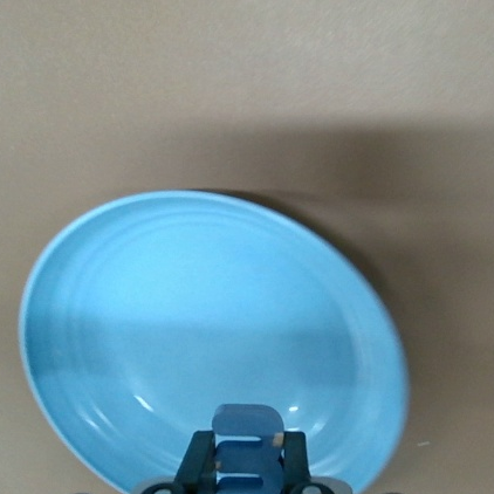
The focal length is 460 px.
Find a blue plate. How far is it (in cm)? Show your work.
Pixel: (175, 304)
Edges: (21, 341), (398, 341)
Size in the image = 398 - 21 = 377 px
Actual size ≈ 18.9 cm
Depth = focal length · actual size / size in the image = 460 · 18.9 / 377 = 23.1 cm
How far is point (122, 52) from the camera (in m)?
0.19
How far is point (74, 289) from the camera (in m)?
0.23
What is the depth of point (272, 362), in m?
0.23
